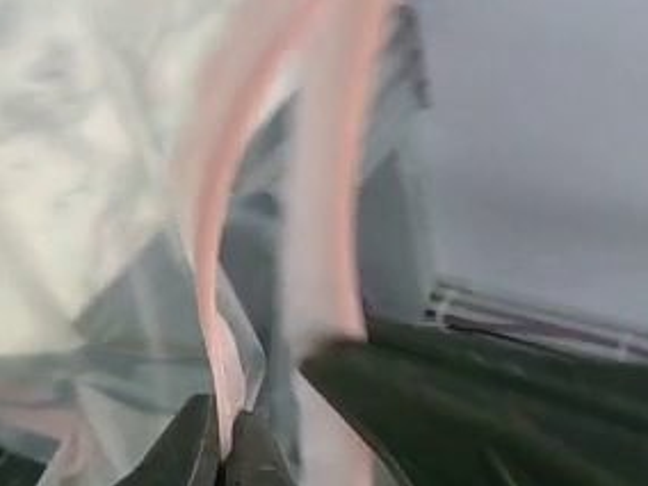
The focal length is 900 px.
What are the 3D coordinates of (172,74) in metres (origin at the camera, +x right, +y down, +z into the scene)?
(-0.086, -0.094, 0.505)

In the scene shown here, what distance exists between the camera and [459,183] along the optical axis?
79.2 cm

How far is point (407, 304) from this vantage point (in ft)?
2.717

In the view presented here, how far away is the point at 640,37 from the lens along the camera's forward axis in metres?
0.633

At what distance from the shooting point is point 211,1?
1.706 feet

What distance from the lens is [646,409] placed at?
0.523ft

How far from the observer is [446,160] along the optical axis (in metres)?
0.785

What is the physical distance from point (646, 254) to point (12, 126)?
1.760ft

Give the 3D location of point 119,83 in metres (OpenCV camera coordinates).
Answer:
(-0.108, -0.083, 0.472)

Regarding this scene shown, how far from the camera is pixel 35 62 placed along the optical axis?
0.421 metres

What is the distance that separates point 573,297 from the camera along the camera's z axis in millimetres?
820

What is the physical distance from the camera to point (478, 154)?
0.766 meters

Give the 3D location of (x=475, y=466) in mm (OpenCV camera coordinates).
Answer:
(28, 42, 168)
